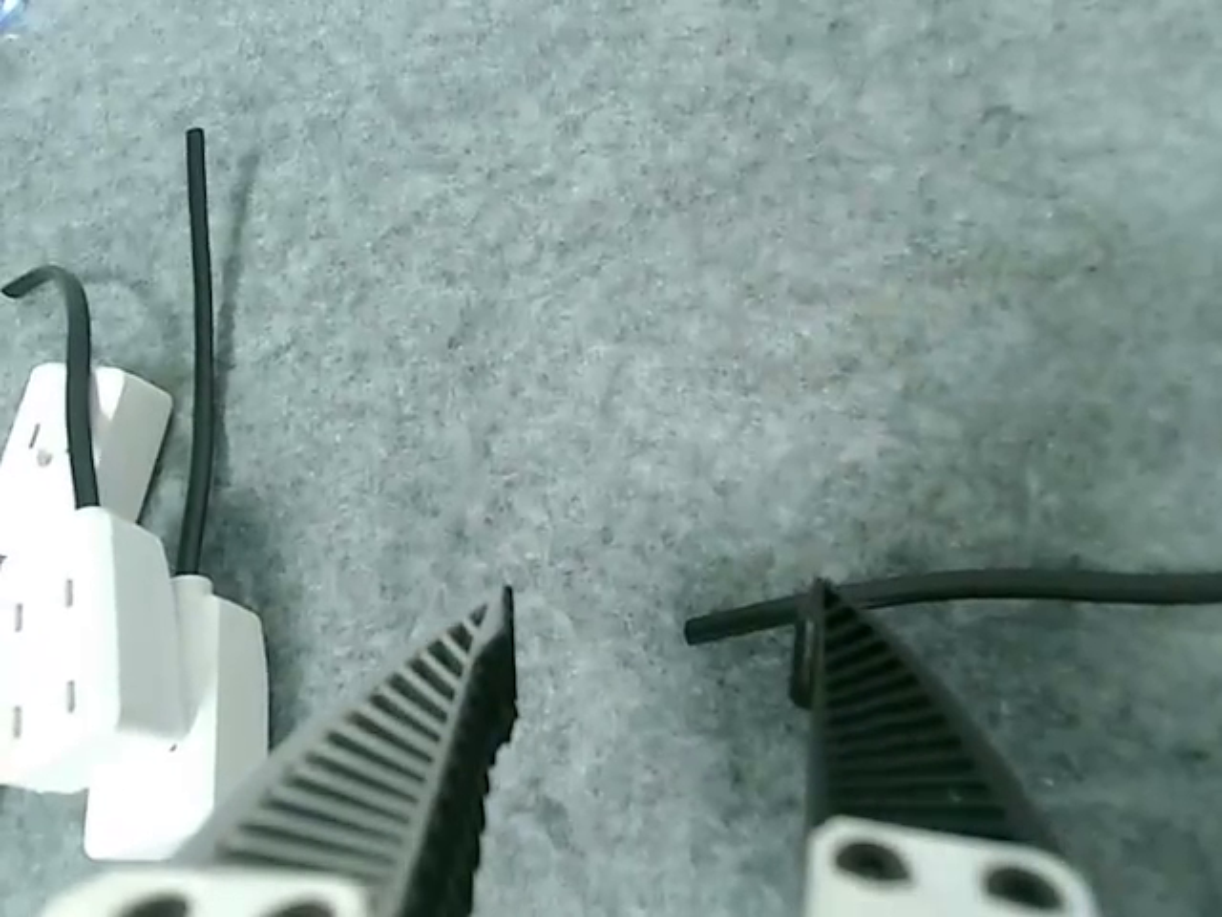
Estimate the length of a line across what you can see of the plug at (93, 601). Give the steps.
True span ≈ 5.3 cm
Opposite edges: (93, 507), (93, 776)
Apparent span = 776 - 507 = 269 px
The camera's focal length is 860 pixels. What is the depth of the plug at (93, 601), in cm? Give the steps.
Depth = focal length × true span / apparent span = 860 × 5.3 / 269 = 16.9 cm
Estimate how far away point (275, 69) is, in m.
0.270
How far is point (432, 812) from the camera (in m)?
0.082
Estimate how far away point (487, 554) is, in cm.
19.1
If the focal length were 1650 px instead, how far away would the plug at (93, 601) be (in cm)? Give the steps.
Depth = focal length × true span / apparent span = 1650 × 5.3 / 269 = 32.5 cm
